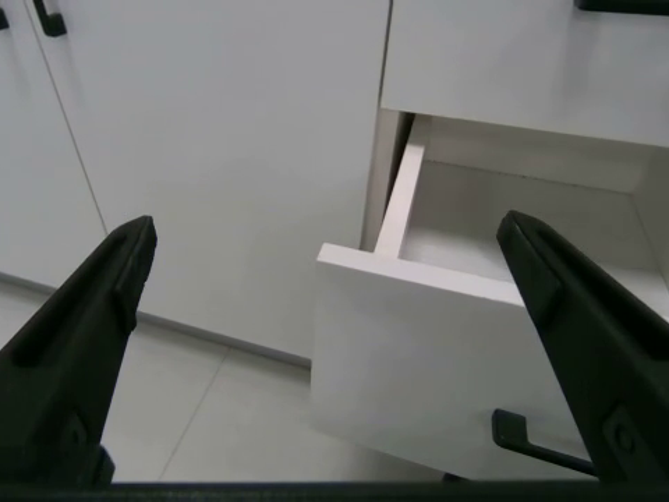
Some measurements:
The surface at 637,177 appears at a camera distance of 62.9 centimetres.
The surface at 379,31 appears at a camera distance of 39.5 centimetres.
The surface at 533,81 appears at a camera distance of 39.4 centimetres.
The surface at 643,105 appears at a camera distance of 38.7 centimetres.
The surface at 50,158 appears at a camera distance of 57.0 centimetres.
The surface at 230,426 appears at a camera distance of 69.8 centimetres.
